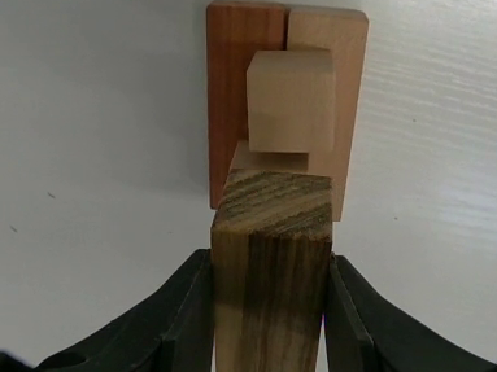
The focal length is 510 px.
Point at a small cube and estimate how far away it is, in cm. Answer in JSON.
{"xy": [291, 83], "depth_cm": 17.0}
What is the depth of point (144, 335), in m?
0.083
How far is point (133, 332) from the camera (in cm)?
8.4
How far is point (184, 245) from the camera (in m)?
0.259
